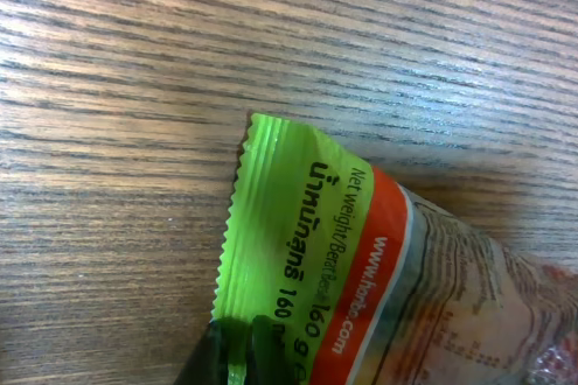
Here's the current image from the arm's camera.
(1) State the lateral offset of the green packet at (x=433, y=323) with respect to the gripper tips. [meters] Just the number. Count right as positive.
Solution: 0.047
